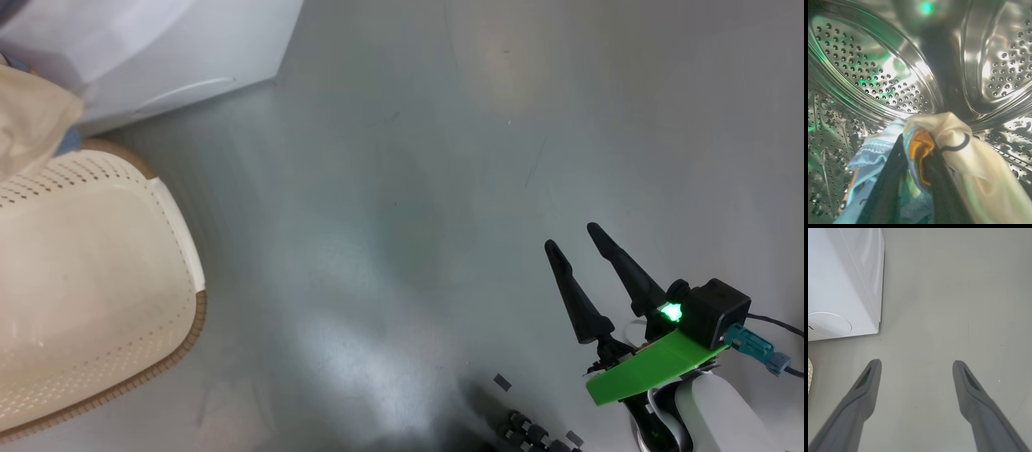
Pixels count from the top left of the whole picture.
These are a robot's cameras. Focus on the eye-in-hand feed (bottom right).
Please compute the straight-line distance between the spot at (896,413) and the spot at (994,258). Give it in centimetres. roughly 53.0cm
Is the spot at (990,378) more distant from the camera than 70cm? nope
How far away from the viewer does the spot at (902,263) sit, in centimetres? roughly 60.5cm
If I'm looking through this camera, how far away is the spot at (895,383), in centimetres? roughly 40.3cm
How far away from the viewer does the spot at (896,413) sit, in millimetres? roughly 372mm
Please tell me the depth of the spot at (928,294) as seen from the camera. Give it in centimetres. roughly 52.4cm
